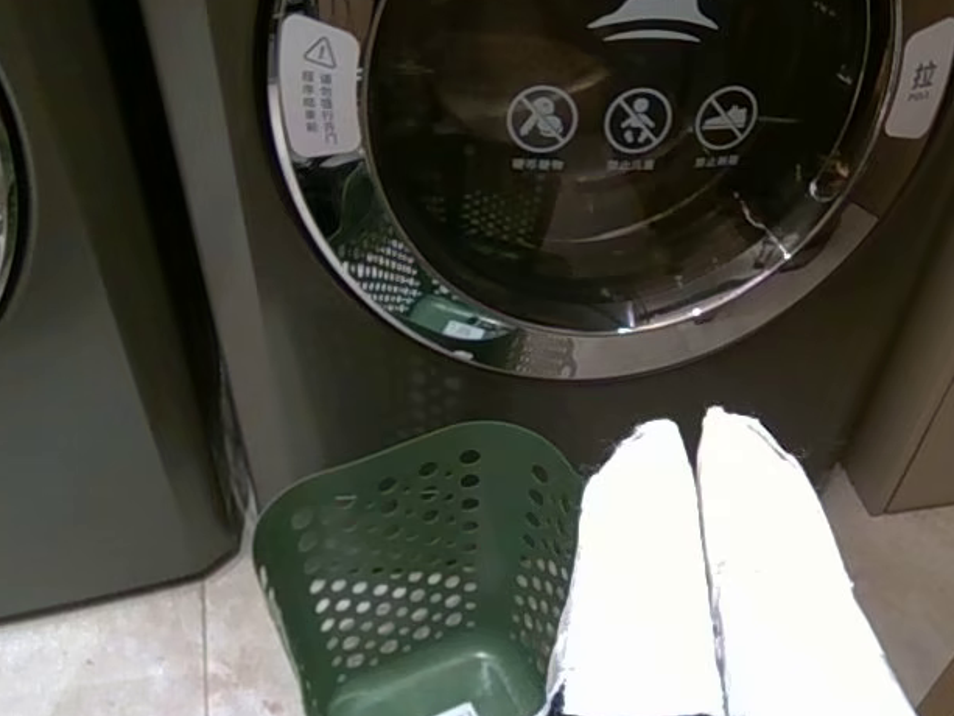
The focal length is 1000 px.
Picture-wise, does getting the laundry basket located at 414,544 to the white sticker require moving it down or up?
Up

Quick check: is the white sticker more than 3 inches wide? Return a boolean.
False

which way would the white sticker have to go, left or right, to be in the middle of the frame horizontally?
Right

